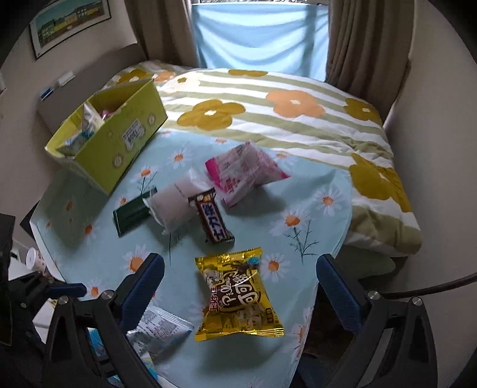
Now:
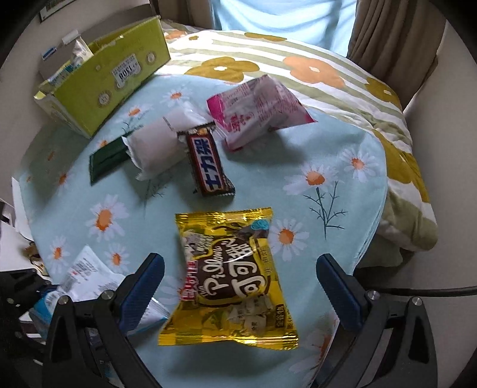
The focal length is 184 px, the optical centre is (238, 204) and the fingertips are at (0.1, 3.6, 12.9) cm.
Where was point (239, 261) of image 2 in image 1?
[241, 284]
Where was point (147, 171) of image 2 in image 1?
[169, 228]
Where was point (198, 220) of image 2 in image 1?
[211, 260]
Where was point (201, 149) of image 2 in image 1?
[208, 212]
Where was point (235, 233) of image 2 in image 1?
[237, 268]
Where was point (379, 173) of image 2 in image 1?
[345, 206]
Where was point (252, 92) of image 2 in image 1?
[240, 158]
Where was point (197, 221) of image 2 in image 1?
[210, 262]
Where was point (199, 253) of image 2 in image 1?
[216, 282]
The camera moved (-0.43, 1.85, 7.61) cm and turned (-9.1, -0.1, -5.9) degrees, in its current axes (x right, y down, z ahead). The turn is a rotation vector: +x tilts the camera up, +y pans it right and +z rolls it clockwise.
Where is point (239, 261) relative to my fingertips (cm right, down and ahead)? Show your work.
Same point in image 1: (241, 284)
Lens distortion: too large to triangulate
Estimated depth ~ 10.8 cm
Right of the camera ~ 0.0 cm
Down from the camera ~ 3.5 cm
Offset = (right, down, depth) - fingertips = (0.0, 3.5, 10.8) - (0.1, 3.6, 12.9) = (-0.1, -0.1, -2.1) cm
If I closed now, would that point be between the fingertips? yes
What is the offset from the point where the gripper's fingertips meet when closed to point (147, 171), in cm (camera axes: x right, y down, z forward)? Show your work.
Same point in image 1: (169, 228)
Lens distortion: too large to triangulate
Estimated depth ~ 17.0 cm
Right of the camera ~ -9.4 cm
Down from the camera ~ -3.4 cm
Offset = (right, down, depth) - fingertips = (-9.4, -3.4, 17.0) - (0.1, 3.6, 12.9) = (-9.5, -7.0, 4.1) cm
If I closed now, would that point be between the fingertips? no
